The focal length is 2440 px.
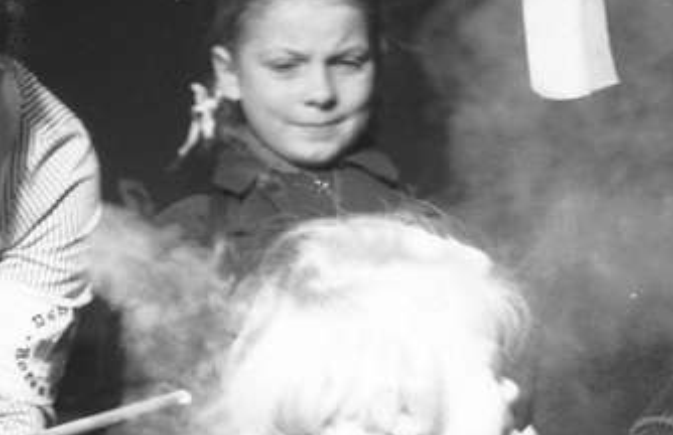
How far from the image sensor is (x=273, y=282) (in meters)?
2.90

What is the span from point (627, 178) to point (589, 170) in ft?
0.16

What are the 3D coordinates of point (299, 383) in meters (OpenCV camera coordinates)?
(-0.04, 0.19, 2.79)

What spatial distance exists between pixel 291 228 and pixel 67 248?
269 millimetres

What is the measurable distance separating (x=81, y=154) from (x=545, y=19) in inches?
23.1

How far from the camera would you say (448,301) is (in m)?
2.87

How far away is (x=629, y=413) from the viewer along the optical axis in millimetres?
2969

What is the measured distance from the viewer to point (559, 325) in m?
2.97

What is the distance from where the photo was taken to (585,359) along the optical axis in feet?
9.75

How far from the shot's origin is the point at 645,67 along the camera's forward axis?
2974 mm

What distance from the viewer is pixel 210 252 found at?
293 cm

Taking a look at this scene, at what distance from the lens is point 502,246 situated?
9.77 ft

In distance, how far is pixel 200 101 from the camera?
295 centimetres

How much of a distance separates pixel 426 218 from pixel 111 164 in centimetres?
39

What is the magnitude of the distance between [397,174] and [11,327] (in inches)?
19.7

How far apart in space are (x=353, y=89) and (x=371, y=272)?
0.22 metres

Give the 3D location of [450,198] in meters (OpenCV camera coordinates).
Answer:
(0.14, -0.02, 2.98)

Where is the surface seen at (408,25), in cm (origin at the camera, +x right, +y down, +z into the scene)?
(9, -23, 296)
